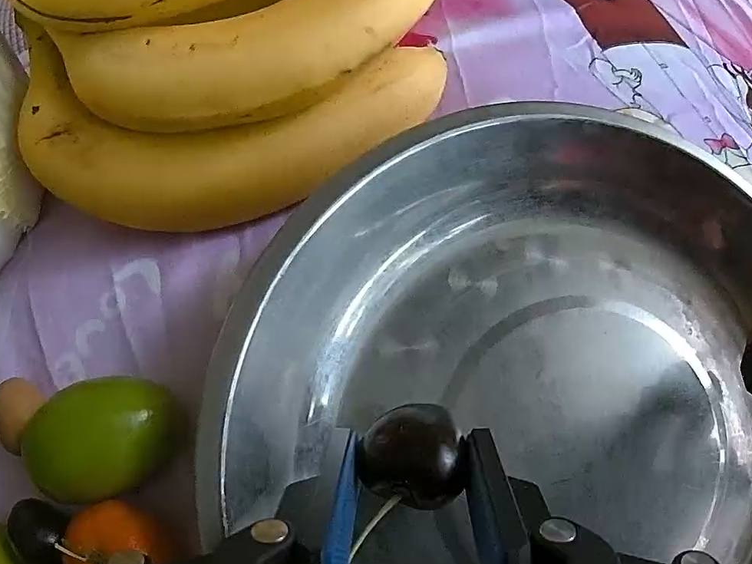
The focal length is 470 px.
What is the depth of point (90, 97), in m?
0.109
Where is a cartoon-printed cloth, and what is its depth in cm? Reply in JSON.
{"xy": [638, 29], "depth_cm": 22.5}
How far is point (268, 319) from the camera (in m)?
0.120
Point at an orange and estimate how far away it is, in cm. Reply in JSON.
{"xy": [104, 528], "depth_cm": 10.3}
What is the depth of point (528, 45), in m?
0.208
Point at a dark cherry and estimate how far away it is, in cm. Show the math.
Pixel: (411, 455)
Opposite edges: (412, 404), (412, 506)
Span in pixels = 506 - 404 = 102 px
Real span ≈ 2.6 cm
Distance = focal length × real span / span in pixels = 470 × 2.6 / 102 = 12.0 cm
